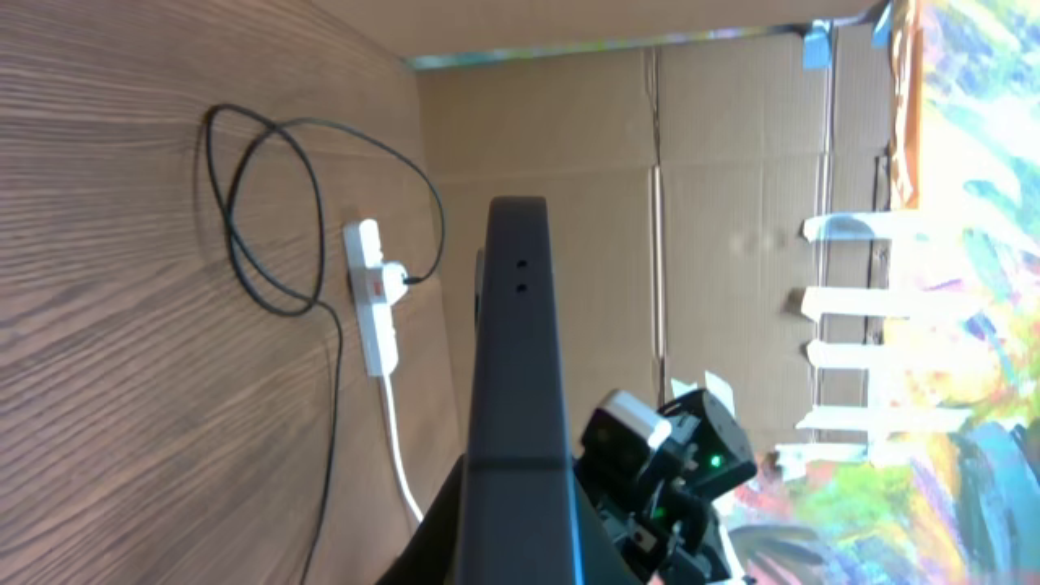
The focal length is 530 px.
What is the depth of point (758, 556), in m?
1.177
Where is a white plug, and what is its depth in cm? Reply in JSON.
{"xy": [377, 277], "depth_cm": 66.1}
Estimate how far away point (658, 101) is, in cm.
98.6
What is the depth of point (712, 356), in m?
1.082
